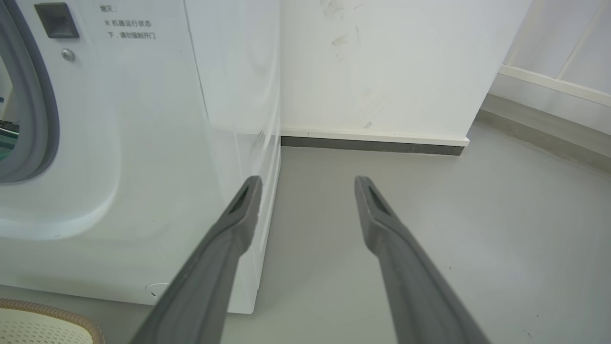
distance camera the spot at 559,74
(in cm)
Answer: 101.4
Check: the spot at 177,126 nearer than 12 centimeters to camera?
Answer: no
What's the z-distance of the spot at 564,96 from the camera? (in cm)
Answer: 106.1
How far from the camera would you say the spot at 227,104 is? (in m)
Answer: 0.218
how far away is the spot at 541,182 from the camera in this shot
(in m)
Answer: 0.801
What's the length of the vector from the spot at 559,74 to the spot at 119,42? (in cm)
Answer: 160.2
